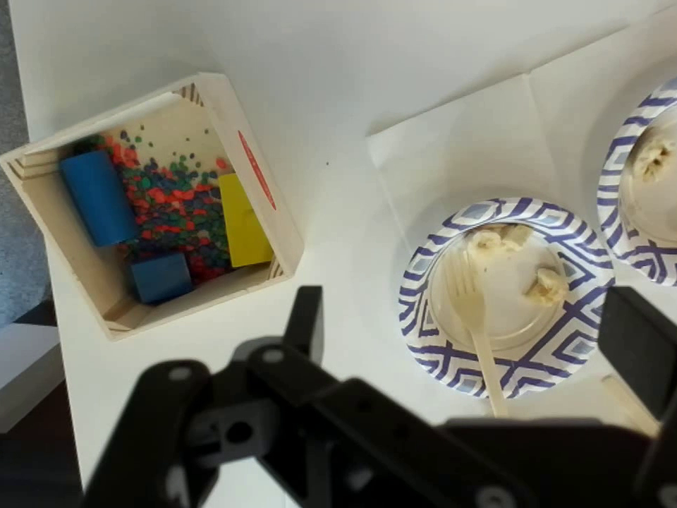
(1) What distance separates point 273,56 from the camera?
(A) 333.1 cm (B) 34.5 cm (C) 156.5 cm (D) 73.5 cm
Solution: B
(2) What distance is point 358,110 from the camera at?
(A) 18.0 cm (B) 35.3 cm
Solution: B
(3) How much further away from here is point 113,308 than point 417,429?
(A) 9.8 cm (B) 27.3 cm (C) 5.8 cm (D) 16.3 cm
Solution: B
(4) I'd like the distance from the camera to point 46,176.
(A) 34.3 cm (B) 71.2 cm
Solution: A
